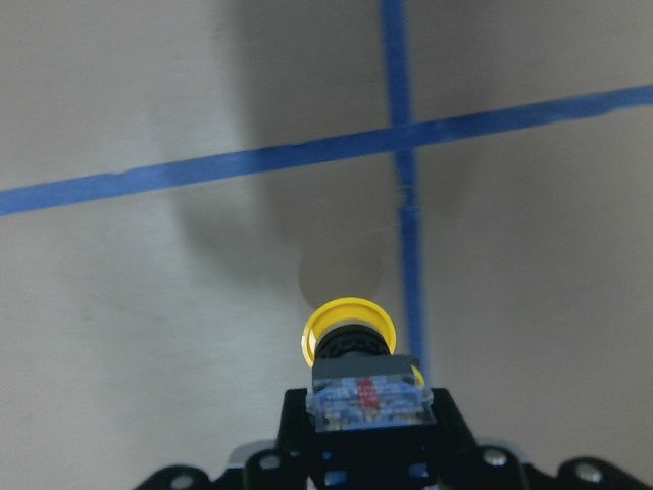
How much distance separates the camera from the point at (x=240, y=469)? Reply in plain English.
That's 116 millimeters.
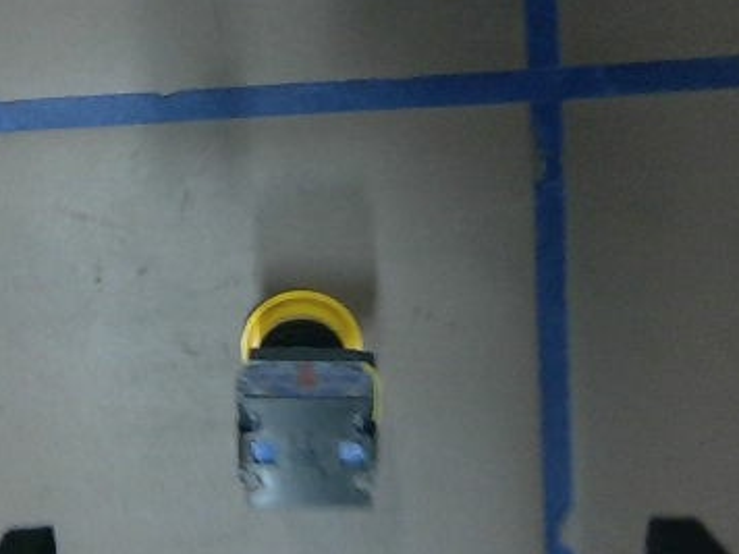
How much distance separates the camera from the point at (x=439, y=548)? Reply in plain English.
That's 351 millimeters.
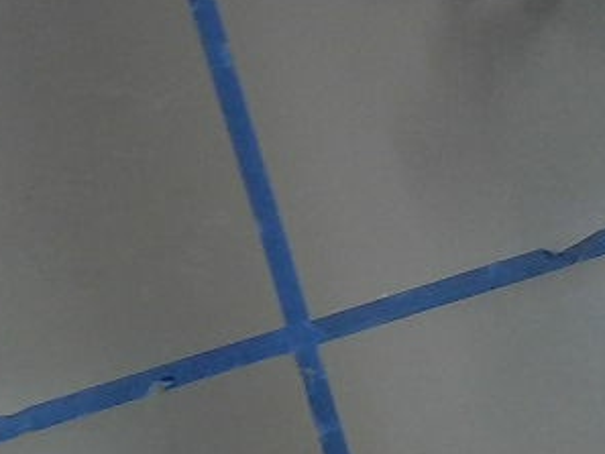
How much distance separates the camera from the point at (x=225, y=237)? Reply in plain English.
That's 367 millimeters.
